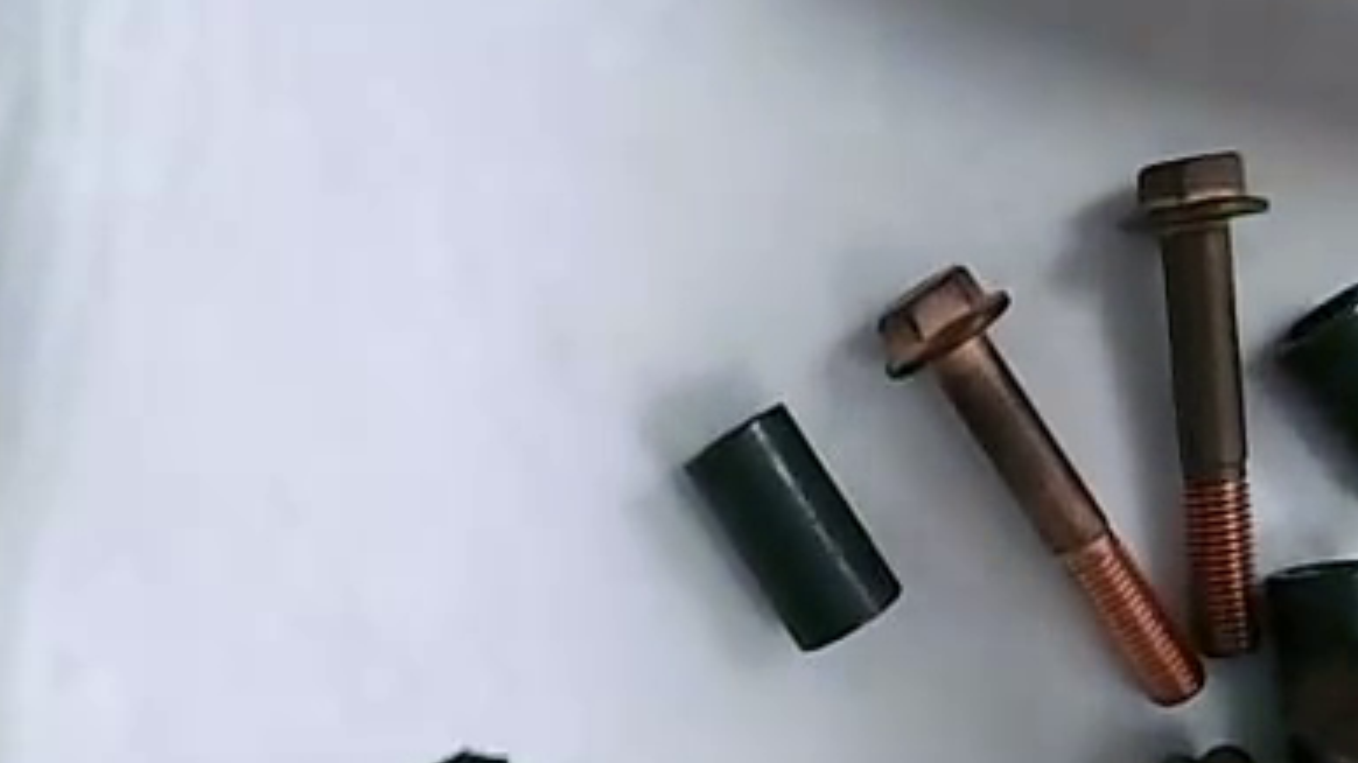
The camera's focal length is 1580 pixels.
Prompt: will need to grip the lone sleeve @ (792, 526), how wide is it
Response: 18 mm.

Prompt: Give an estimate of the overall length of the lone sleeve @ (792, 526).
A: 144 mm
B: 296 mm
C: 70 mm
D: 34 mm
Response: D

